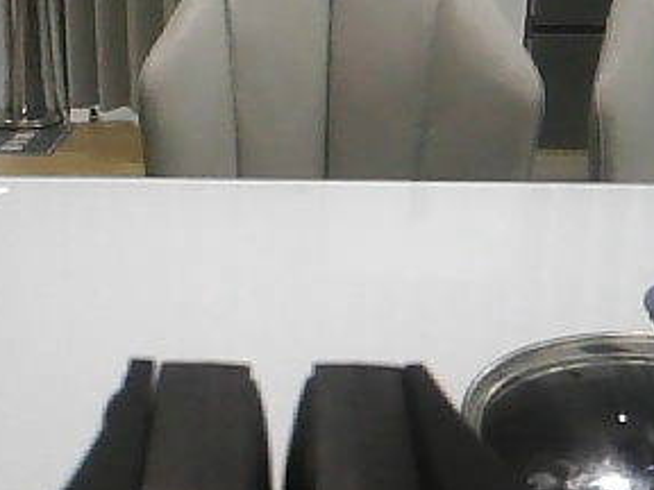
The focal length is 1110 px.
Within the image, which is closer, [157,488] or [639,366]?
[157,488]

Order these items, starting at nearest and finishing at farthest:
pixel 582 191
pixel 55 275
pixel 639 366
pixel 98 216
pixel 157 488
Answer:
pixel 157 488
pixel 639 366
pixel 55 275
pixel 98 216
pixel 582 191

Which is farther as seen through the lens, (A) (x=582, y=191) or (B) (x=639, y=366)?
(A) (x=582, y=191)

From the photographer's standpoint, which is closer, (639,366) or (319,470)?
(319,470)

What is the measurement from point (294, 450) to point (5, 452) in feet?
1.47

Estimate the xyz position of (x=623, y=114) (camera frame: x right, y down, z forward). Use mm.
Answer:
(339, -150, 1287)

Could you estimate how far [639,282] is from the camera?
29.32 inches

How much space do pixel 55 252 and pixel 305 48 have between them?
2.243 feet

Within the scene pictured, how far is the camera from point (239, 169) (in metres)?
1.37

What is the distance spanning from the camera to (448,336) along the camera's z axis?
658mm

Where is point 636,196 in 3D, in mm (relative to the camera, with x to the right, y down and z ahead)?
(252, -40, 921)

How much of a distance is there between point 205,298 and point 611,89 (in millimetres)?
740

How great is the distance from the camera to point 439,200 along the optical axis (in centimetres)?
89.5

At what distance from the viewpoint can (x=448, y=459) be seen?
9.6 cm

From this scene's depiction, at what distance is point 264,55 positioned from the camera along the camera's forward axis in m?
1.36

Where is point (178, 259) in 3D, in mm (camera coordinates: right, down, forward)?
(-102, 10, 760)

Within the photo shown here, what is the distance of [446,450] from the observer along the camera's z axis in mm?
97

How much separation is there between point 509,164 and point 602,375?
0.92 meters

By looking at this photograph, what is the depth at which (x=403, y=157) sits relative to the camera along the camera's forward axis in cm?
138.6

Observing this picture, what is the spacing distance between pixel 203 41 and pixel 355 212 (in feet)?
1.72

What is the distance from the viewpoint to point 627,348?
1.452ft

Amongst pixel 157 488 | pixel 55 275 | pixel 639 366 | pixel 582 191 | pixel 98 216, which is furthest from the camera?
pixel 582 191
